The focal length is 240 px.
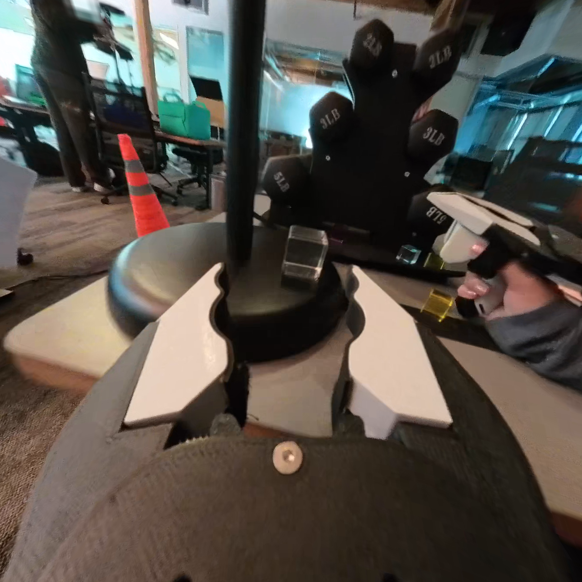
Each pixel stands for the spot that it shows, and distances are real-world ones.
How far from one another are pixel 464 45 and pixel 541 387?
6.663m

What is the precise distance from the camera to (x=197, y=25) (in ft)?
16.121

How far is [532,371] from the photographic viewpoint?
23.9 cm

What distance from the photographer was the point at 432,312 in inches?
11.58

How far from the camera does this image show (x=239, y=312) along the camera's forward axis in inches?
7.46

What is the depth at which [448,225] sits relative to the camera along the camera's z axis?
0.377m

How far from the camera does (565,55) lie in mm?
3410

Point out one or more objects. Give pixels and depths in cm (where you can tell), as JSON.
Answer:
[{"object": "pale blue cube", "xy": [408, 253], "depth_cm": 40.4}, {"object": "orange cone", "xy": [142, 195], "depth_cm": 137.0}, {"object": "purple cube", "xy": [338, 234], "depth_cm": 47.4}, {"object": "clear cube", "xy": [304, 261]}, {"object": "yellow cube", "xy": [437, 304], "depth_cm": 28.7}]

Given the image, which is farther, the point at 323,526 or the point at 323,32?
the point at 323,32

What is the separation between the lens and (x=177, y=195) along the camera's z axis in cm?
313.8

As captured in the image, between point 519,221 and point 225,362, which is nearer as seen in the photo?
point 225,362

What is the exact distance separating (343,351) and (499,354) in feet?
0.564

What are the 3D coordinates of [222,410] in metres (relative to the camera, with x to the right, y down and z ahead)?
(-0.020, 0.035, 0.071)

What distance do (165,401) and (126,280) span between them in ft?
0.576

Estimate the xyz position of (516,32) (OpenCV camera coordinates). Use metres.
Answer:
(3.669, -4.202, 3.976)

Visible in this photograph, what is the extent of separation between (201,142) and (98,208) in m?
1.147

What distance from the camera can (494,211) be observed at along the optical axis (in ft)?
0.798

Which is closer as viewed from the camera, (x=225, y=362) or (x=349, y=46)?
(x=225, y=362)
